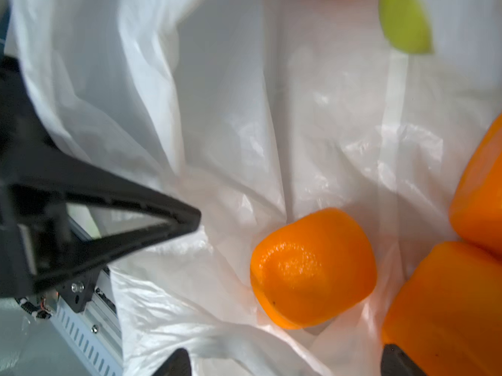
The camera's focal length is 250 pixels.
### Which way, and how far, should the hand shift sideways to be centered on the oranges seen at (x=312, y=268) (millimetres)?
For the oranges seen at (x=312, y=268): 17 mm to the right.

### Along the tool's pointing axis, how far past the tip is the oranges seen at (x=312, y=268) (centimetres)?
4.4 cm or so.

